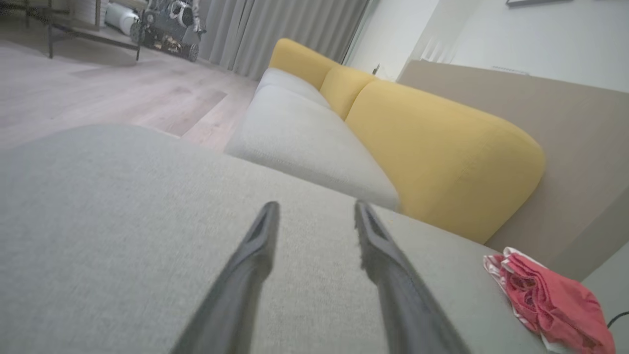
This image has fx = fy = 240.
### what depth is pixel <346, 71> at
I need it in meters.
Approx. 2.043 m.

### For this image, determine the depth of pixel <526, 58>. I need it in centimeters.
Approx. 119.2 cm.

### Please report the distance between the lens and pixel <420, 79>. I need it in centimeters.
Approx. 157.9 cm.

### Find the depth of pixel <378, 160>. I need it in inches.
Approx. 42.6 in.

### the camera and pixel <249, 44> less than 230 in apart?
Yes.

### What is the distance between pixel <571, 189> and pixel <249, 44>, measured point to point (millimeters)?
Approx. 3654 mm.

